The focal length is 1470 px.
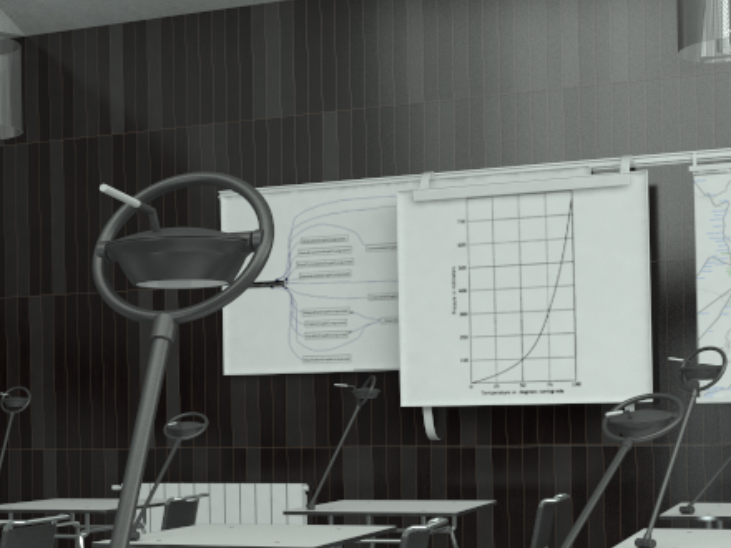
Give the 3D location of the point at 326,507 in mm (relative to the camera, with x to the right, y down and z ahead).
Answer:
(-159, 970, 6109)

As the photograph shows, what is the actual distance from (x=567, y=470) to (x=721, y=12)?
283 centimetres

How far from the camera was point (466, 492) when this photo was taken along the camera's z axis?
7.44 m

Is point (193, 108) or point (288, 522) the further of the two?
point (193, 108)

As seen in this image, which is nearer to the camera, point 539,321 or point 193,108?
point 539,321

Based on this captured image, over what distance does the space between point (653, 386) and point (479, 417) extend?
85 cm

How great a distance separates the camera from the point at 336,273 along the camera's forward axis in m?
7.71

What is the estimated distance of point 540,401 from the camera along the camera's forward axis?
716cm

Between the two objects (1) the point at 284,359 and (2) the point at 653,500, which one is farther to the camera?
(1) the point at 284,359

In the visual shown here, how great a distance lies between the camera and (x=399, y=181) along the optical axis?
7.66 metres

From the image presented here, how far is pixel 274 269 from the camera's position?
25.6 ft

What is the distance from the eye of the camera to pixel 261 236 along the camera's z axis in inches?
44.2

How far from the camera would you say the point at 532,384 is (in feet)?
23.5

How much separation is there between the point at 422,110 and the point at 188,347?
1752 mm

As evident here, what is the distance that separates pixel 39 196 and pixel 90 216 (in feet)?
1.17

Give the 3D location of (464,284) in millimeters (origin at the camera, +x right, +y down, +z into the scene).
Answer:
(474, 58, 7320)

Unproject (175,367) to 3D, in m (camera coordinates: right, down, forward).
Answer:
(-1.03, 0.51, 7.95)

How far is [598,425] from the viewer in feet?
23.9

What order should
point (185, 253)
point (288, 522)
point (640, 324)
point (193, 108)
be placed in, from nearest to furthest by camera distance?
point (185, 253) < point (640, 324) < point (288, 522) < point (193, 108)

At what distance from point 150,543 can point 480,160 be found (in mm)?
3829

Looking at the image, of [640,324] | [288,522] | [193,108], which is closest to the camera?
[640,324]

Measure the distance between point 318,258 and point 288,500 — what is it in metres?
1.27

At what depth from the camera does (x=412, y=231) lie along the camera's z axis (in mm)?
7428
